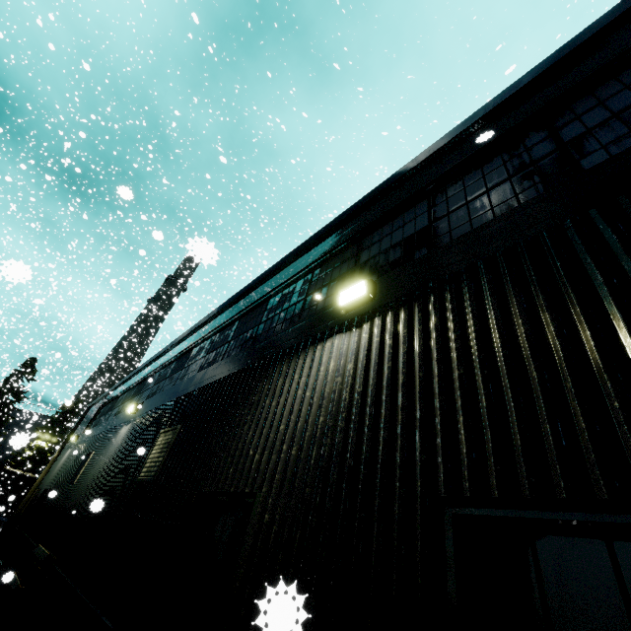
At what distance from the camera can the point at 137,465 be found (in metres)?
6.65

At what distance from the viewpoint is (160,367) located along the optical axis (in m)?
11.2

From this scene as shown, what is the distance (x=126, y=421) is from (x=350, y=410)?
956cm

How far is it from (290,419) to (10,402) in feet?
198

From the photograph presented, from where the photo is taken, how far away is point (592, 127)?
3.03 meters

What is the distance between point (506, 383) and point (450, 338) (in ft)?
2.02

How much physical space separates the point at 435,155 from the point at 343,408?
391 cm

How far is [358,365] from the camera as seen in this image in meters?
3.30

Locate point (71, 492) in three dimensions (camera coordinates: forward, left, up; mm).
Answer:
(9812, 7589, -5504)

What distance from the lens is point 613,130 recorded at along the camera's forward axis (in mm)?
2822

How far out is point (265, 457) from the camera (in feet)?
11.7

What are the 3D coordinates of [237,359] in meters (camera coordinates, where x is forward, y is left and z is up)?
(5.96, 1.48, -0.83)

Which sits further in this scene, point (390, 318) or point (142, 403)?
point (142, 403)

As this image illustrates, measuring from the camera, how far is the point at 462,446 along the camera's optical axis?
2072 millimetres

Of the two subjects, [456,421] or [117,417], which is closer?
[456,421]

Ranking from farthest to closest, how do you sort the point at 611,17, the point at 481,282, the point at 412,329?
the point at 611,17
the point at 412,329
the point at 481,282

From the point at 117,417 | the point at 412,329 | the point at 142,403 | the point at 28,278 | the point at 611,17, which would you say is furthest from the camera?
the point at 117,417

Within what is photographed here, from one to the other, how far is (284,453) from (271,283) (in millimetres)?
4372

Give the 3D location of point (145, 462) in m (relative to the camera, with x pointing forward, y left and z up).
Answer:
(6.29, 3.39, -2.94)

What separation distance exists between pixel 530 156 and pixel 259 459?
178 inches

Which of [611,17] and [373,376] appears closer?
[373,376]

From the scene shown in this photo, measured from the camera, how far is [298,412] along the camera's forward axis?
11.8 feet

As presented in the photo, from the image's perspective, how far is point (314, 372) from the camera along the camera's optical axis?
3.83 meters
